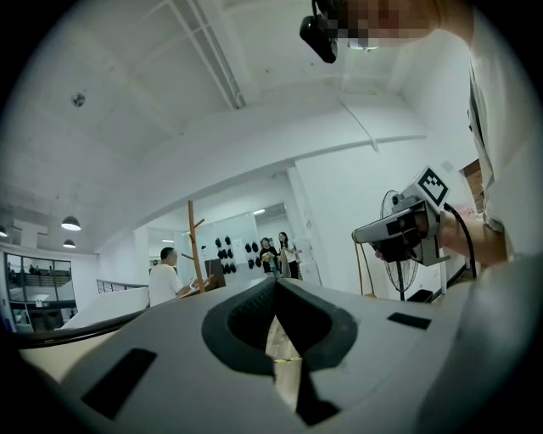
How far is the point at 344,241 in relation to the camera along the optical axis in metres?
1.181

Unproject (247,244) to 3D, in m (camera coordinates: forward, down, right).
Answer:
(3.329, 0.767, -0.681)

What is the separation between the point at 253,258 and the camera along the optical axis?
3230 millimetres

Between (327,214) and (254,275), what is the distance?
268.6 centimetres

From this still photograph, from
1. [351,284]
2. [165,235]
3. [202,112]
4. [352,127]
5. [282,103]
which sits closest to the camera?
[351,284]

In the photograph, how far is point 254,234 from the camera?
3.355 metres

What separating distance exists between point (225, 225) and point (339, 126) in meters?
3.440

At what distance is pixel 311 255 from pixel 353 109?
2.448m

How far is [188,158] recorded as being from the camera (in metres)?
1.689

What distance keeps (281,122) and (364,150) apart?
111.4 cm

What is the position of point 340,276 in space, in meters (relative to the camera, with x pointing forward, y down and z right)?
(1.139, 0.619, 0.687)

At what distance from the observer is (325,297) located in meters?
0.073

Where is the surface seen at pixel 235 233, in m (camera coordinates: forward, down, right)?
(3.450, 0.491, -1.037)

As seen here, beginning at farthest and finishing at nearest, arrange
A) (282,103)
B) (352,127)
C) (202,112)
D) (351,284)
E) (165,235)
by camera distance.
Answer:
(165,235) > (202,112) > (282,103) > (352,127) > (351,284)

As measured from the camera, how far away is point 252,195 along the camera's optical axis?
356.0 centimetres

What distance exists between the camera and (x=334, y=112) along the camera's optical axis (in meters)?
1.361

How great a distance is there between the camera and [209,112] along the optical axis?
1.769m

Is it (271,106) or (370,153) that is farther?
(271,106)

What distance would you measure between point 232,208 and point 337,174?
2973mm

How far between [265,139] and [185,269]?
4078mm

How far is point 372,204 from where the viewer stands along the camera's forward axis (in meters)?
1.171

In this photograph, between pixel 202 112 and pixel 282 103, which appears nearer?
pixel 282 103

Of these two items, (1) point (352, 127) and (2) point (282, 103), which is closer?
(1) point (352, 127)
